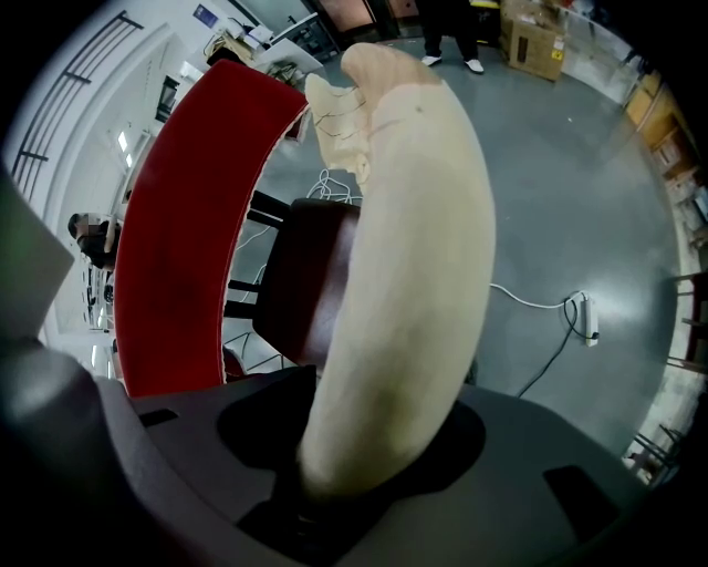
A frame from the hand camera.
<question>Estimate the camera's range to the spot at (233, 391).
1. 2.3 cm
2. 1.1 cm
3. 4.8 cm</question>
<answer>3. 4.8 cm</answer>
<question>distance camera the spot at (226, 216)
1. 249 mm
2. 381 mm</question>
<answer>1. 249 mm</answer>
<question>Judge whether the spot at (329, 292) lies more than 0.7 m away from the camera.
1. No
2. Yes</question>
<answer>1. No</answer>
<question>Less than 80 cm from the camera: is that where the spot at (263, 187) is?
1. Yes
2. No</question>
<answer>2. No</answer>
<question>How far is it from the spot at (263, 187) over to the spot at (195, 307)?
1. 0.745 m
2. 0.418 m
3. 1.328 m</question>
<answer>3. 1.328 m</answer>
